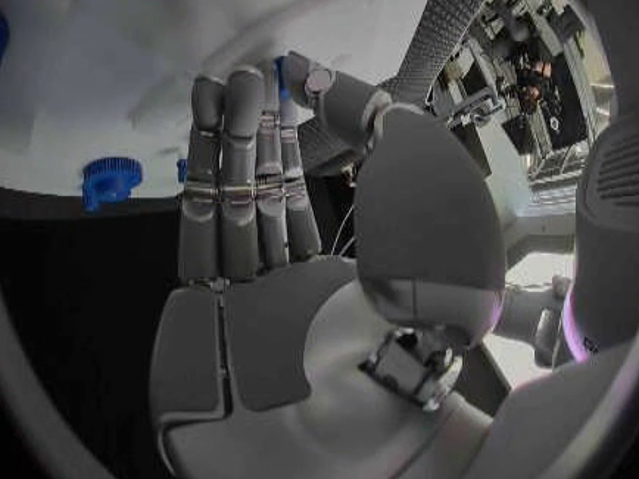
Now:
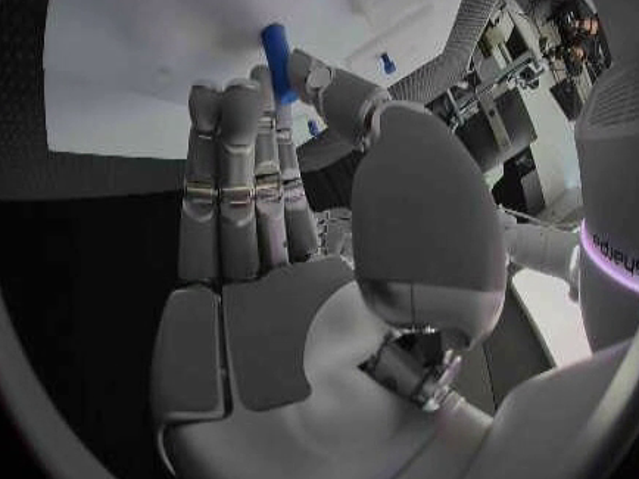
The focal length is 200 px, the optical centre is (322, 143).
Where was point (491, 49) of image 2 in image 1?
[448, 83]
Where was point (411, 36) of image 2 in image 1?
[339, 32]
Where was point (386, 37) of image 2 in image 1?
[277, 23]
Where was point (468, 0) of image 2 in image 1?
out of view
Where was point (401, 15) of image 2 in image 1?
out of view
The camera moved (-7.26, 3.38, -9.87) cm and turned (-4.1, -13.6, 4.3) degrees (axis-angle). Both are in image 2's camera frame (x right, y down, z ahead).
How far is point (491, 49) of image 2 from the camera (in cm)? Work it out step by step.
In image 1: (448, 83)
Lens distortion: too large to triangulate
Depth ≈ 102.2 cm
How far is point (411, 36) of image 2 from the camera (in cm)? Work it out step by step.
In image 1: (339, 32)
Lens distortion: too large to triangulate
Depth ≈ 21.6 cm
